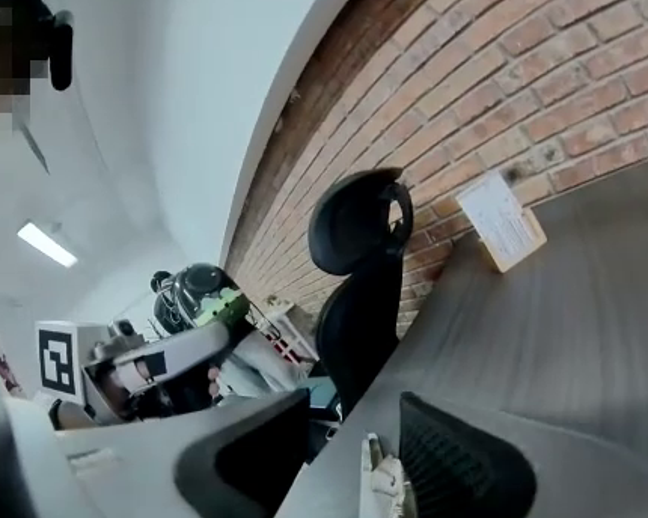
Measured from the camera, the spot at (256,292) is 2.249 meters away.
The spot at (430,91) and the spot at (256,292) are 2.150 meters apart.
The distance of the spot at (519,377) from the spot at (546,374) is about 0.026 meters.
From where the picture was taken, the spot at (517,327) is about 0.194 meters away.
